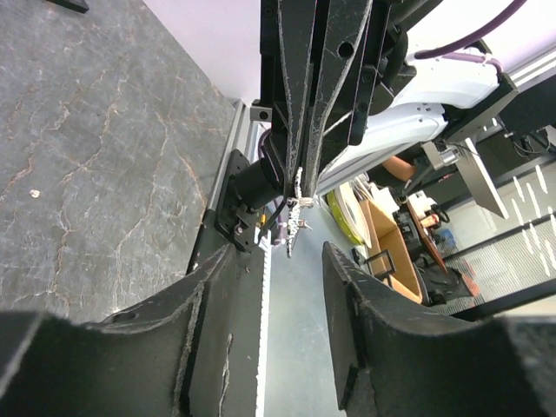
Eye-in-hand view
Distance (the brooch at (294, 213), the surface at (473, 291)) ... 4.33 meters.
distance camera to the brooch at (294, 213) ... 0.15 meters.
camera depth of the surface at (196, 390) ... 0.09 meters.
